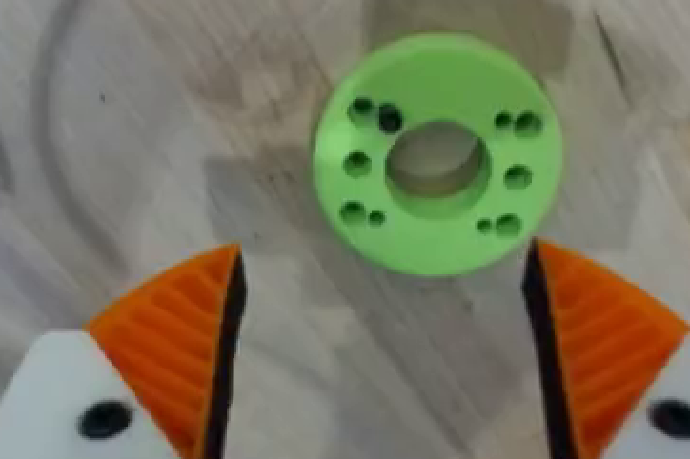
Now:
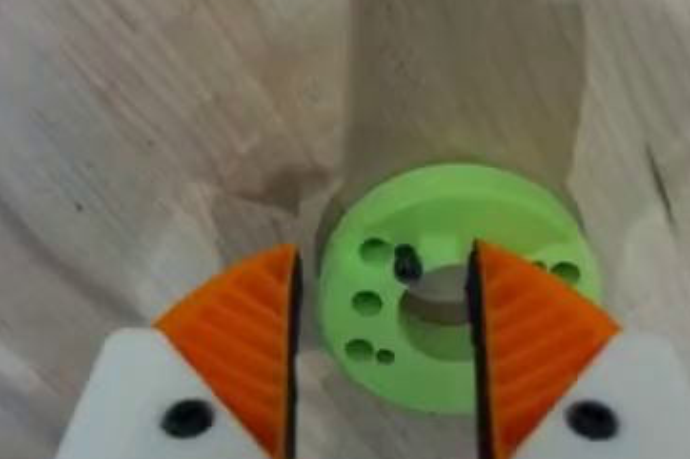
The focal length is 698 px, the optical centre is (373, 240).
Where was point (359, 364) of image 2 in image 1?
[354, 228]
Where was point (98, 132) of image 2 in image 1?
[118, 23]
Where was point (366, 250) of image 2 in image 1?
[354, 113]
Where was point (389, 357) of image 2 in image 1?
[380, 218]
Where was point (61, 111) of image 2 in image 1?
[86, 5]
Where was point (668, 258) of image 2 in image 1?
[623, 118]
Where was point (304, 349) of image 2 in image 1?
[306, 229]
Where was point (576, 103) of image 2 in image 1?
out of view
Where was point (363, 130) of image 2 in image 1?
[346, 8]
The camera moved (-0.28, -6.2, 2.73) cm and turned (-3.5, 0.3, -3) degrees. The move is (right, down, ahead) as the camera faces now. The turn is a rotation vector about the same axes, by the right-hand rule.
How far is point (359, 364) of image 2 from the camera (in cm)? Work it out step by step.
In image 1: (354, 228)
Lens distortion: small
With the camera's turn undone = (354, 228) rotated by (3.5, -0.3, 3) degrees = (352, 184)
Parallax in y = 184 - 364 = -180 px
Pixels from centre = 184 - 240 = -56 px
Depth = (focal length * move down - pixels from centre * move ahead) / parallax = (698 * (-6.2) - (-56) * 2.73) / (-180) = (-4327.6 - (-152.88)) / (-180) = -4174.72 / (-180) = 23.2 cm
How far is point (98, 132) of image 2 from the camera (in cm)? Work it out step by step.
In image 1: (118, 23)
Lens distortion: small
With the camera's turn undone = (118, 23) rotated by (3.5, -0.3, 3) degrees = (121, -39)
Parallax in y = -39 - 132 = -171 px
Pixels from centre = -39 - 240 = -279 px
Depth = (focal length * move down - pixels from centre * move ahead) / parallax = (698 * (-6.2) - (-279) * 2.73) / (-171) = (-4327.6 - (-761.67)) / (-171) = -3565.93 / (-171) = 20.9 cm
